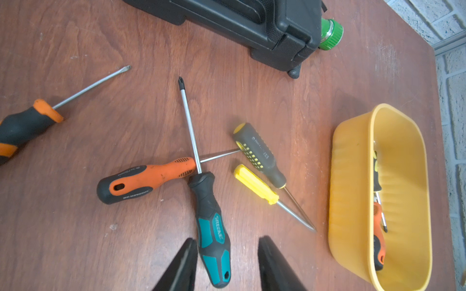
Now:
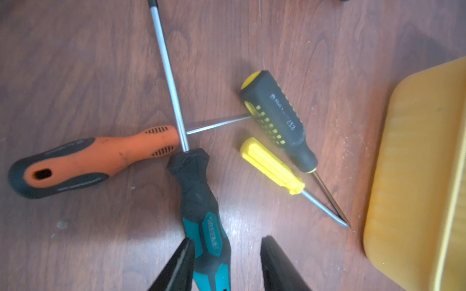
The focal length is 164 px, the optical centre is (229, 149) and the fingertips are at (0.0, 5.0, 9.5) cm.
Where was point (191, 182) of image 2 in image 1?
[204, 193]
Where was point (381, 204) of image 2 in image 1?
[336, 211]
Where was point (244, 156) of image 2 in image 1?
[237, 177]
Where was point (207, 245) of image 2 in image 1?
[215, 235]
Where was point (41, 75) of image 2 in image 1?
[112, 128]
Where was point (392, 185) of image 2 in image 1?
[340, 196]
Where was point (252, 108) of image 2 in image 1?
[241, 145]
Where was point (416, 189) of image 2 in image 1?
[354, 197]
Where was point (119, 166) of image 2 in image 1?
[159, 182]
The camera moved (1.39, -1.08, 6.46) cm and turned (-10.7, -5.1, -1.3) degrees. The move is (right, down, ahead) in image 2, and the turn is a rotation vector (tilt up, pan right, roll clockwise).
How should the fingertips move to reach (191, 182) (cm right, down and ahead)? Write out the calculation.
In image 1: (204, 193)
Lens distortion: small
With the camera's turn undone = (204, 193) rotated by (10.7, 5.1, 1.3) degrees = (219, 161)
Shift in x = 219 - 191 = 28 px
Pixels from centre = 219 - 229 = -10 px
Depth = (focal length × move right - pixels from centre × move ahead) / shift = (164 × 1.39 - (-10) × 6.46) / 28 = (227.96 - (-64.6)) / 28 = 292.56 / 28 = 10.4 cm
Right of the camera = (x - centre x) × depth / focal length = (191 - 229) × 10.4 / 164 = -2.4 cm
Down from the camera = (y - centre y) × depth / focal length = (182 - 149) × 10.4 / 164 = 2.1 cm
Offset = (right, down, depth) - fingertips = (-2.4, 2.1, 10.4) - (0.0, 5.0, 9.5) = (-2.4, -2.9, 0.9) cm
Between the fingers? no
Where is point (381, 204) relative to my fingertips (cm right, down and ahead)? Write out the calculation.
In image 1: (336, 211)
Lens distortion: small
With the camera's turn undone = (336, 211) rotated by (10.7, 5.1, 1.3) degrees = (350, 183)
Shift in x = 350 - 381 = -31 px
Pixels from centre = 350 - 229 = 121 px
Depth = (focal length × move right - pixels from centre × move ahead) / shift = (164 × 1.39 - 121 × 6.46) / (-31) = (227.96 - 781.66) / (-31) = -553.7 / (-31) = 17.9 cm
Right of the camera ≈ 16.7 cm
Down from the camera ≈ 5.6 cm
Offset = (right, down, depth) - fingertips = (16.7, 5.6, 17.9) - (0.0, 5.0, 9.5) = (16.7, 0.6, 8.4) cm
Between the fingers? no
